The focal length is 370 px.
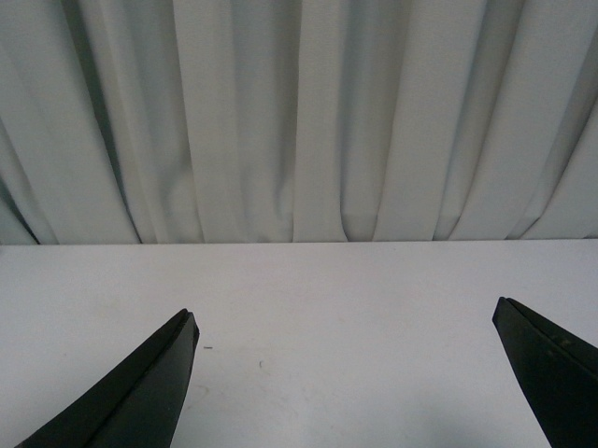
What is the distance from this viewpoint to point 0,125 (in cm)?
46.9

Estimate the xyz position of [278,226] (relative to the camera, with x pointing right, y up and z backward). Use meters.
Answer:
(-0.031, 0.003, -0.555)

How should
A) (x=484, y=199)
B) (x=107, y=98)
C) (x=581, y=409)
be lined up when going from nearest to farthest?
(x=581, y=409)
(x=107, y=98)
(x=484, y=199)

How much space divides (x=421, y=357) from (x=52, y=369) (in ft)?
1.325

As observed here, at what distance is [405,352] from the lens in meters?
0.415

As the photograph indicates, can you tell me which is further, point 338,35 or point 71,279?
point 71,279

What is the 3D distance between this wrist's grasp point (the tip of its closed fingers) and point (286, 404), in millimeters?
300

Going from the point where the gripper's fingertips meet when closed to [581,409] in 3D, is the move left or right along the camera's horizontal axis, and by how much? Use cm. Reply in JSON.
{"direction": "right", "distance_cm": 4.8}

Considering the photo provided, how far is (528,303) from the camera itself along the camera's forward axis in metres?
0.483

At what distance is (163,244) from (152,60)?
0.955ft

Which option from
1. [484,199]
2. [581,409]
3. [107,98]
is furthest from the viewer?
[484,199]

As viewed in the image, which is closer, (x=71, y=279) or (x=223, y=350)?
(x=223, y=350)

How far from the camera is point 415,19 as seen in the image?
1.289 feet

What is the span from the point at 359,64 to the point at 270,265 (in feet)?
0.992

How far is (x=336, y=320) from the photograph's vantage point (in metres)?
0.461

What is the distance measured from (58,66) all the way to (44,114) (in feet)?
0.211

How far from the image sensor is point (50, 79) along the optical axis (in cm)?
43.3

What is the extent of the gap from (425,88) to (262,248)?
0.334 m

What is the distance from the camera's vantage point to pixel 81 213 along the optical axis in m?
0.547

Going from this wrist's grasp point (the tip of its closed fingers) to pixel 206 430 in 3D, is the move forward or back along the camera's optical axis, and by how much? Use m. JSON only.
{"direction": "forward", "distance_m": 0.238}

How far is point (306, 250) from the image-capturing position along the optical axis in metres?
0.595

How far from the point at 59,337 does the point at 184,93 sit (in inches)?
12.84

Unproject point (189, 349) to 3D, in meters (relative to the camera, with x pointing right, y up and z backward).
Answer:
(-0.028, -0.031, -0.096)

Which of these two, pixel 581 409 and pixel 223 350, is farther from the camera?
pixel 223 350

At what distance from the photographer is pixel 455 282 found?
522mm

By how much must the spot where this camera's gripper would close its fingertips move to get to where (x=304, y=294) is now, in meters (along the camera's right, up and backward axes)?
(-0.001, -0.067, -0.405)

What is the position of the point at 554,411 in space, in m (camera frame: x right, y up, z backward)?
(0.055, -0.040, -0.080)
